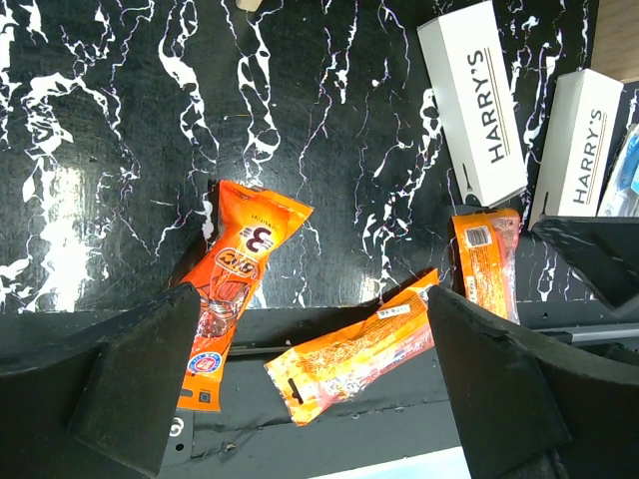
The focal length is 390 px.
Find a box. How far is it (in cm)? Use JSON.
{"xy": [460, 40], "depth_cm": 31.6}
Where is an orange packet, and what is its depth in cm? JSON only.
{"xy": [258, 219], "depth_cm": 27.4}
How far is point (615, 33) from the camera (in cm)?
40.0
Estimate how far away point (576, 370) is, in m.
0.069
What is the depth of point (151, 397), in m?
0.104
